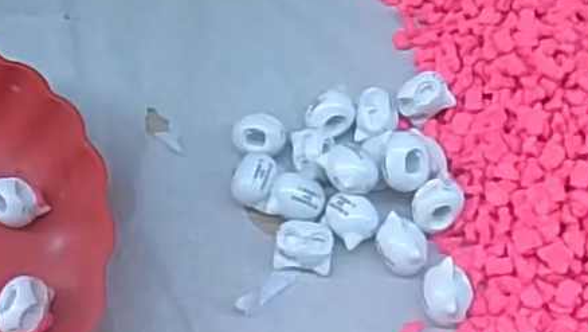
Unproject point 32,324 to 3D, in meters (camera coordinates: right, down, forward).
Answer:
(-0.110, 0.067, 0.336)

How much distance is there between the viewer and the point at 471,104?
1.215 ft

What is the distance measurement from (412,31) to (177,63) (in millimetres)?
126

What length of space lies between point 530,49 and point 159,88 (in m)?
0.187

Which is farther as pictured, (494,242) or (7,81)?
(7,81)

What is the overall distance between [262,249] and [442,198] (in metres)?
0.085

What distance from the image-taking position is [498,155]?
1.148 ft

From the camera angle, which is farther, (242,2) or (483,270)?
(242,2)

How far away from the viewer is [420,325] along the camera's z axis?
12.99 inches

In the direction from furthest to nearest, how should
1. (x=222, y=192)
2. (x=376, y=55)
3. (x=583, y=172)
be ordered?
(x=376, y=55) > (x=222, y=192) > (x=583, y=172)

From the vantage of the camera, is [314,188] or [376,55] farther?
[376,55]

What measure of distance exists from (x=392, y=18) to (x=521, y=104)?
0.100 m

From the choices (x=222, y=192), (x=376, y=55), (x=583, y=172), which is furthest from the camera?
(x=376, y=55)

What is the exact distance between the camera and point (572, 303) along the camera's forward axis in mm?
321

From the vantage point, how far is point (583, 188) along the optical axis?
1.069 feet

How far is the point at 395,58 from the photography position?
408mm

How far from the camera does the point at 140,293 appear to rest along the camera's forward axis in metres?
0.345

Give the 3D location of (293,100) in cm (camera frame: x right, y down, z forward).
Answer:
(0.0, -3.4, 39.9)

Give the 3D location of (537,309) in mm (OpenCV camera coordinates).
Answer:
(101, 60, 323)

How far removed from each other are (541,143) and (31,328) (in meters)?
0.233

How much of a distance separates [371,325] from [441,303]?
34 millimetres

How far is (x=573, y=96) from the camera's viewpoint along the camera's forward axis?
0.345 meters

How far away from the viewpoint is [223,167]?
0.379 meters
